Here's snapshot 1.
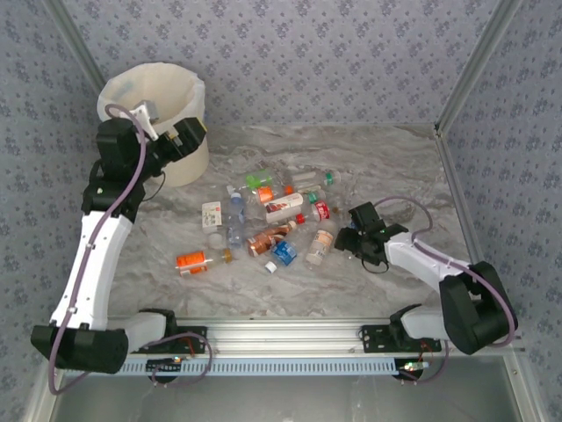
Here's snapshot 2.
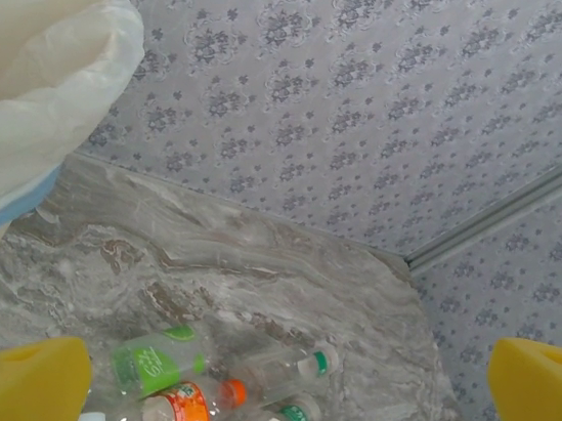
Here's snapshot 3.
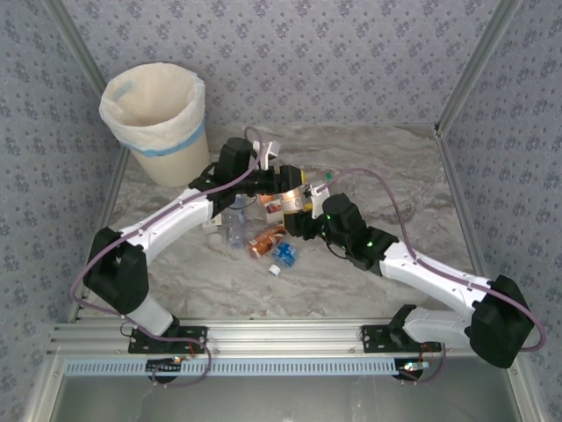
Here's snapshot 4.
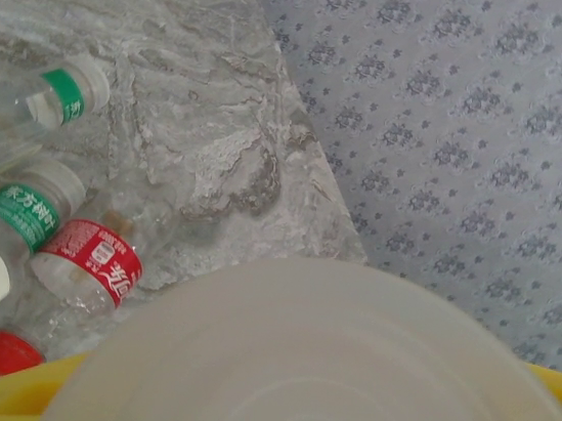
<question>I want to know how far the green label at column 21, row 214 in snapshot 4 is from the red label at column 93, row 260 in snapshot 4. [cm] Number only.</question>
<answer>4.7</answer>
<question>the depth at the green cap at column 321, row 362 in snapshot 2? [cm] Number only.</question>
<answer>55.5</answer>
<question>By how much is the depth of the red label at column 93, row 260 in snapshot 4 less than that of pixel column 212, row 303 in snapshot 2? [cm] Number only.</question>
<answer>31.2</answer>
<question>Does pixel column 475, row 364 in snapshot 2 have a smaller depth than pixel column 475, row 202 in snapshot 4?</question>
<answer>no</answer>
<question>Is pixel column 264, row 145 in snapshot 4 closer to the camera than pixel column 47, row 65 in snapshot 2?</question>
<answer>no</answer>
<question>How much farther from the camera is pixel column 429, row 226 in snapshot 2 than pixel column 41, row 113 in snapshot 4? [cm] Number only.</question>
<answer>64.3</answer>
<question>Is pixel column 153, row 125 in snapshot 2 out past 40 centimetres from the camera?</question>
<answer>yes</answer>
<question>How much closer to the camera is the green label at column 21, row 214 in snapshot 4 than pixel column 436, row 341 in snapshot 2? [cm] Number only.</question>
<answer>69.5</answer>
